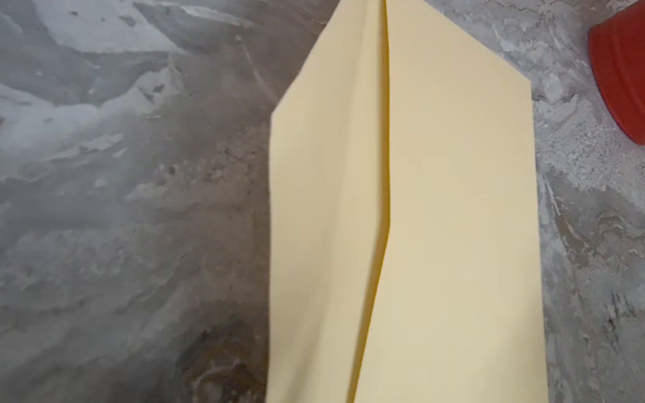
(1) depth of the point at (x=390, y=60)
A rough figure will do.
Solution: 18 cm
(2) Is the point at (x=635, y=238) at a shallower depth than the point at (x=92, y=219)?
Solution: no
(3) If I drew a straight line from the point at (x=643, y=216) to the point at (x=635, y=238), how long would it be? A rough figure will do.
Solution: 2 cm
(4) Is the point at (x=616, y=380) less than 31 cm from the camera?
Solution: yes
